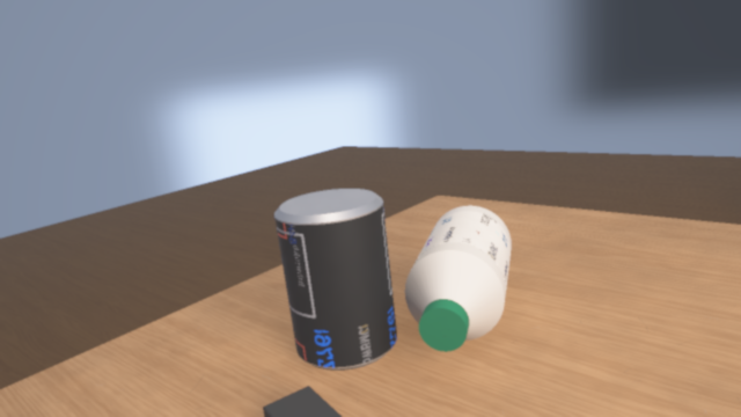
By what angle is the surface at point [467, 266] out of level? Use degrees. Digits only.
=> 42
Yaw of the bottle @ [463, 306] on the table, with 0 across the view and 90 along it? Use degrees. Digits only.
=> 73
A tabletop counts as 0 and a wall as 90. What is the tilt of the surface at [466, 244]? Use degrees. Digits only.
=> 15
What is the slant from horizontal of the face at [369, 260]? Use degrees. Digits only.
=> 90
